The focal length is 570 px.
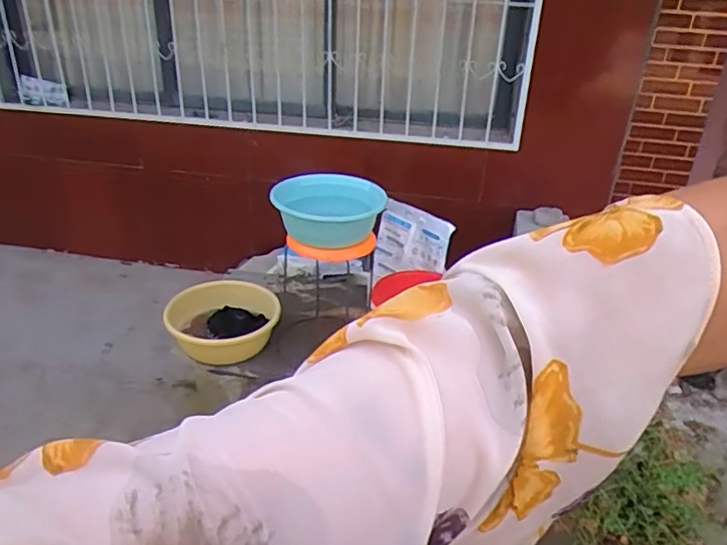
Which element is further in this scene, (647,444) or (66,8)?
(66,8)

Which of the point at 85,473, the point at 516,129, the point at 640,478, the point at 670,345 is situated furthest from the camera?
the point at 516,129

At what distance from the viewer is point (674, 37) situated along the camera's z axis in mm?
2275

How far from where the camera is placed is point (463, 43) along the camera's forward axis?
2.594m

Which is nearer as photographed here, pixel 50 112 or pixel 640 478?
pixel 640 478

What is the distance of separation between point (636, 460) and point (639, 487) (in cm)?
13.6

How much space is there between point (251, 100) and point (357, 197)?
2.927 feet

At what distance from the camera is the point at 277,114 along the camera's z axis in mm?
2510

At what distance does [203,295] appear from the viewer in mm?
1950

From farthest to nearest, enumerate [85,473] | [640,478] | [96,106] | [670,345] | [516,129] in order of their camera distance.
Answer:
[516,129] → [96,106] → [640,478] → [670,345] → [85,473]

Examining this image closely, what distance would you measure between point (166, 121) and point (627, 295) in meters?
2.520

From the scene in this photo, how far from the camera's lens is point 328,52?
95.05 inches

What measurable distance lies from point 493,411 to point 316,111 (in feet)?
8.070

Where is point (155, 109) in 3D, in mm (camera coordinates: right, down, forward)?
(-880, -689, 2435)

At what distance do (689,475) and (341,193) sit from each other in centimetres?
160.9

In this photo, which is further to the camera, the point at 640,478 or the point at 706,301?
the point at 640,478

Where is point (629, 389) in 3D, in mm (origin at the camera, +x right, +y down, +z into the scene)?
(108, 48, 235)

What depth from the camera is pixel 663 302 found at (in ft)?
0.736

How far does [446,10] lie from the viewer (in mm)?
2505

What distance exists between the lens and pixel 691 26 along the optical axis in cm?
226.2

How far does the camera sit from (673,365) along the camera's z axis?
0.758ft

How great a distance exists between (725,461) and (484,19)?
2.012 meters

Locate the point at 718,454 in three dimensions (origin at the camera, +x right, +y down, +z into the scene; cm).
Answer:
(136.8, 70.0, 221.5)
